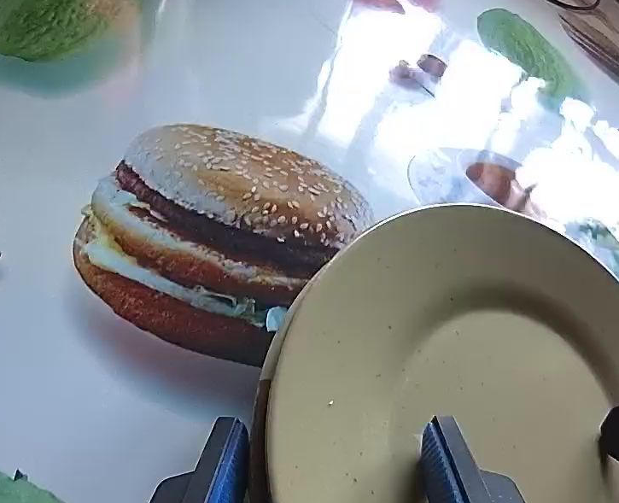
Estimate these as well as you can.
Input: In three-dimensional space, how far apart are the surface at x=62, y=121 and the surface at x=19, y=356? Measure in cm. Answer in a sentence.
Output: I get 8.5 cm.
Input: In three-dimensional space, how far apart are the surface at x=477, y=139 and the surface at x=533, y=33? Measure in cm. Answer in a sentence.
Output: I get 16.0 cm.
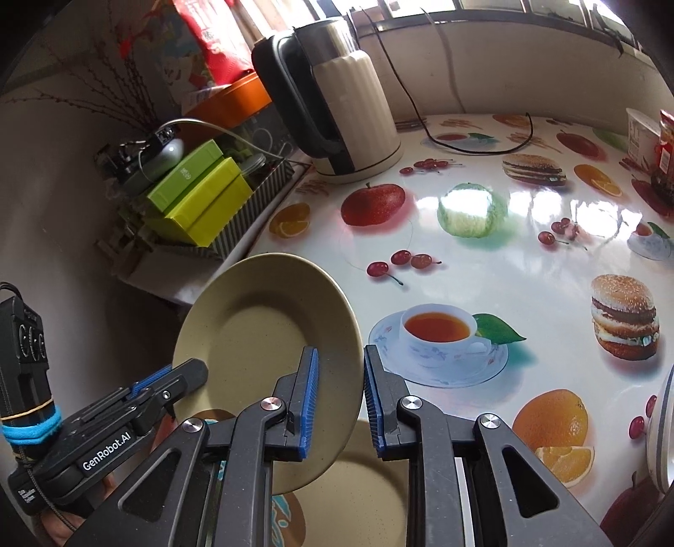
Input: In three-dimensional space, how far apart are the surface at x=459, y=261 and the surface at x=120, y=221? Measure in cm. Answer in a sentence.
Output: I get 97.6 cm.
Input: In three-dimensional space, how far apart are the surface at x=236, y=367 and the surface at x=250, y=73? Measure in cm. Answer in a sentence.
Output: I get 54.9 cm.
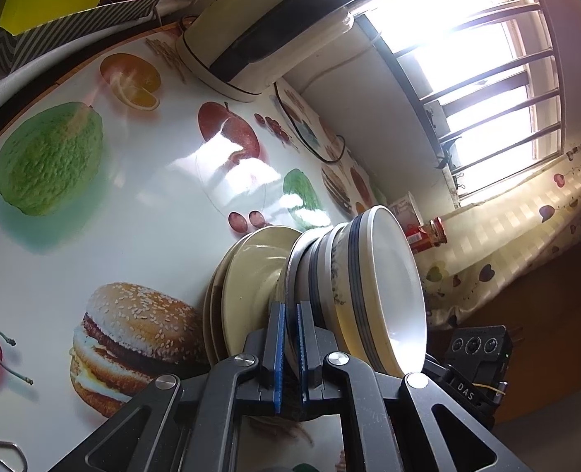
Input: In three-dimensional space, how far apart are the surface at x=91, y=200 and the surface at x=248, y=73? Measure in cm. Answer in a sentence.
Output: I get 22.0 cm.
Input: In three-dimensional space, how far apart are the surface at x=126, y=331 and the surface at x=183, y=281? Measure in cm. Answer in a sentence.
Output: I get 5.1 cm.
